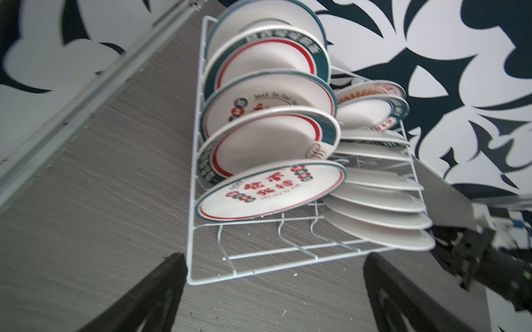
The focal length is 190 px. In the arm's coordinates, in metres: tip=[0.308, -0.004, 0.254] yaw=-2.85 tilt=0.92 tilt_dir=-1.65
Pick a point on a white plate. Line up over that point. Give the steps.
White plate: at (279, 186)
Spot straight below the gripper: (207, 246)
Error right in the image: about 0.061 m
Error up in the image: about 0.068 m
Image right, in the arm's axes = (cos(yaw), sin(yaw)) = (cos(-2.85), sin(-2.85)) = (-0.958, -0.287)
Image up, in the arm's axes = (-sin(yaw), cos(yaw)) = (0.287, -0.958)
Move = error right * image right + error up * image up = 0.061 * (-0.958, -0.287) + 0.068 * (0.287, -0.958) = (-0.039, -0.083) m
Target = tip + move = (0.308, -0.004) + (-0.039, -0.083) = (0.269, -0.087) m
Distance to move = sqrt((-0.039)^2 + (-0.083)^2) = 0.092 m
Lined up before the move (within 0.02 m)? 0.092 >= 0.02, so no
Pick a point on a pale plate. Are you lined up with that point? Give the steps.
Pale plate: at (403, 239)
Spot straight below the gripper: (207, 246)
Error right in the image: about 0.241 m
Error up in the image: about 0.009 m
Image right, in the arm's axes = (cos(yaw), sin(yaw)) = (cos(-2.85), sin(-2.85)) = (-0.958, -0.287)
Image up, in the arm's axes = (-sin(yaw), cos(yaw)) = (0.287, -0.958)
Move = error right * image right + error up * image up = 0.241 * (-0.958, -0.287) + 0.009 * (0.287, -0.958) = (-0.228, -0.078) m
Target = tip + move = (0.308, -0.004) + (-0.228, -0.078) = (0.080, -0.082) m
Distance to move = sqrt((-0.228)^2 + (-0.078)^2) = 0.241 m
Lined up (within 0.02 m)? 0.241 >= 0.02, so no
